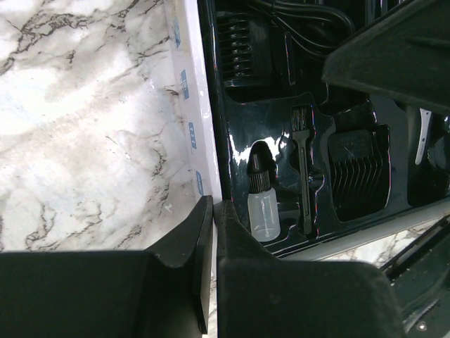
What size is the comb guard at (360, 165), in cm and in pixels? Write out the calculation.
Actual size ≈ 6.0 cm
Endpoints: (357, 129), (365, 215)
Size in the image = √((365 - 357)² + (215 - 129)²) = 86 px
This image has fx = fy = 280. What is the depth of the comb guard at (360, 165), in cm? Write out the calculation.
Depth = focal length · actual size / size in the image = 280 · 6.0 / 86 = 19.5 cm
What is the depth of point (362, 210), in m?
0.19
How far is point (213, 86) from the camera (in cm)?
14.1
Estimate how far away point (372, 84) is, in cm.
11.9
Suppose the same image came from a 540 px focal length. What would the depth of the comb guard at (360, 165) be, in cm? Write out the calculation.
Depth = focal length · actual size / size in the image = 540 · 6.0 / 86 = 37.7 cm
